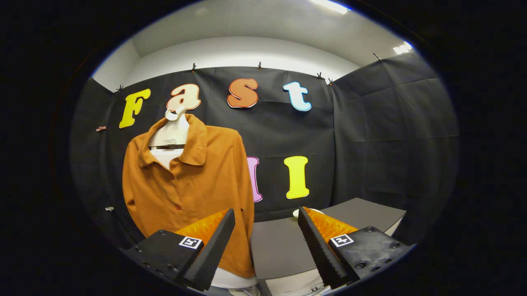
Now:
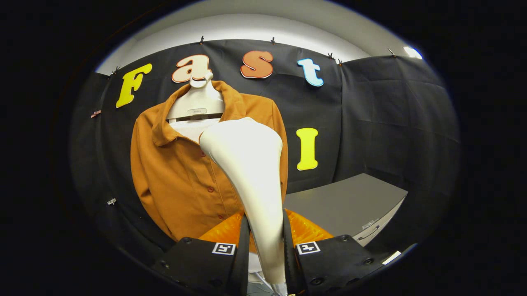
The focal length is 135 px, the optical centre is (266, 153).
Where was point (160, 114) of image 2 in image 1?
[143, 141]
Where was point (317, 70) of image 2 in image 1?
[304, 93]
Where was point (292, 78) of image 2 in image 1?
[279, 105]
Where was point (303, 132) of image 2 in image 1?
[291, 161]
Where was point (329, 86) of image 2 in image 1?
[318, 110]
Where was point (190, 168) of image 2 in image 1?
[163, 188]
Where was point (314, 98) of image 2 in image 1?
[303, 123]
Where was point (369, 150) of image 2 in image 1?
[365, 172]
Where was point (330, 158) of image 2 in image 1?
[324, 186]
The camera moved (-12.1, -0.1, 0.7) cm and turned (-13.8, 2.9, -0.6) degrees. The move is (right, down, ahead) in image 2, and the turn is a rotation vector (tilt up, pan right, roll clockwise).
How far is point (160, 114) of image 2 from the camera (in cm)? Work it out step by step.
Match in image 1: (143, 141)
Lens distortion: too large to triangulate
Depth by eye ~ 22.5 cm
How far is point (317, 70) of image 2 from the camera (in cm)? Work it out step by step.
Match in image 1: (304, 93)
Lens distortion: too large to triangulate
Depth by eye ~ 78.1 cm
